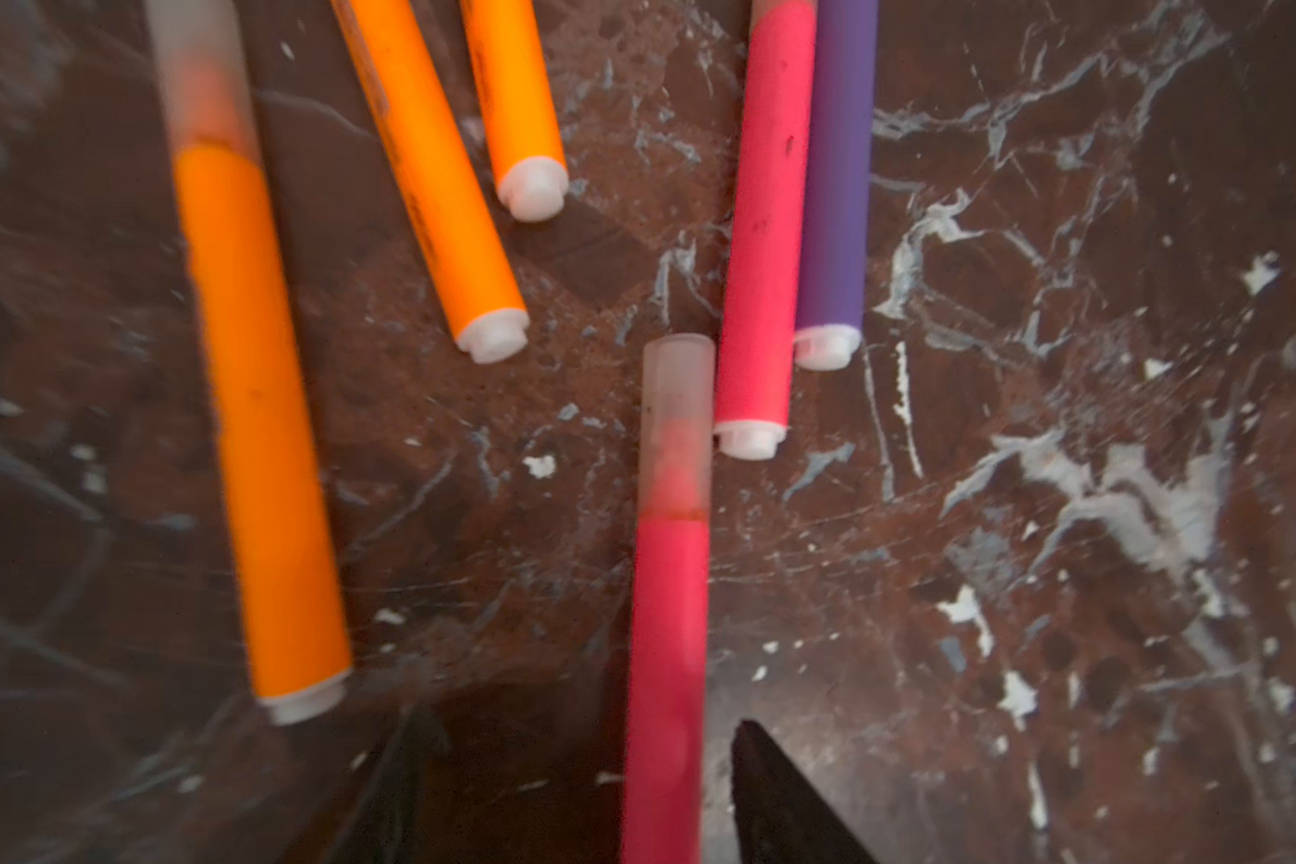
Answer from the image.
> Tell me how far it is between the pink pen @ (672, 548) and the cap @ (534, 185). (in cm) No need to be exact. Leave out the unit.
7
> Depth estimate for the cap @ (534, 185), please. (in cm) No need to be exact. Leave out the unit.
11
> i need the depth for the pink pen @ (672, 548)
(in cm) No need to be exact. Leave out the unit.
10
